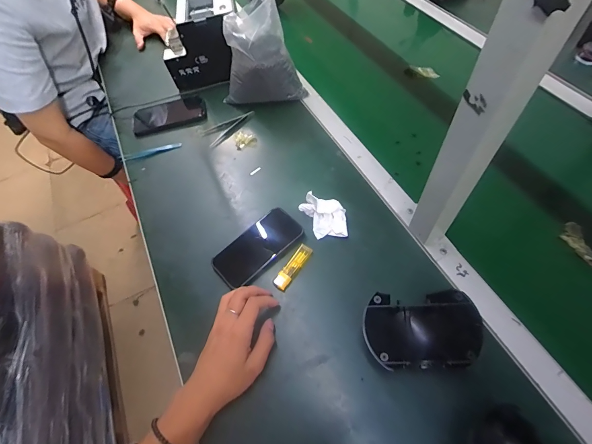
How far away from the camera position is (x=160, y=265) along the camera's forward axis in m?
0.53

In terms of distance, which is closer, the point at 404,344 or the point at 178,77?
the point at 404,344

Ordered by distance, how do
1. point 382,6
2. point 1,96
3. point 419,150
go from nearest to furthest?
point 419,150 < point 1,96 < point 382,6

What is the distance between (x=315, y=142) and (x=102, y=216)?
4.134ft

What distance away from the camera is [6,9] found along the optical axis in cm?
62.3

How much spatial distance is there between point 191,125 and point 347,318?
0.53 metres

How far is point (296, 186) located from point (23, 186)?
1.77 m

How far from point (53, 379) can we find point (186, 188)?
0.62m

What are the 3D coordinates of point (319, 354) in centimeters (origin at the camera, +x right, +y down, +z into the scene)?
(3.3, 18.2, 43.8)

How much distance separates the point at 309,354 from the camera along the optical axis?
1.440ft

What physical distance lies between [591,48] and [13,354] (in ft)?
4.70

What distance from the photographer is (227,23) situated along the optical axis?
607 millimetres

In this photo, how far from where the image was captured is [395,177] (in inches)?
23.24

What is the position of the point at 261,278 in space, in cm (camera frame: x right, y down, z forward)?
(-5.4, 8.7, 49.2)

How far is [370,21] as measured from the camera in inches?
55.90

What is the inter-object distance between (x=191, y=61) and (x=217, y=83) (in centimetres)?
7.2

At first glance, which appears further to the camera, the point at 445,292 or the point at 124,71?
the point at 124,71

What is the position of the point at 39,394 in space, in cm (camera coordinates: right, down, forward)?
(-57.8, 38.9, 71.7)

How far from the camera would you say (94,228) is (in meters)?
1.47

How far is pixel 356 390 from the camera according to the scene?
0.41 meters

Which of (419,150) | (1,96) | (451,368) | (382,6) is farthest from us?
(382,6)

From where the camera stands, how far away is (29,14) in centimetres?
65.6

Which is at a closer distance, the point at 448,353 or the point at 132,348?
the point at 448,353
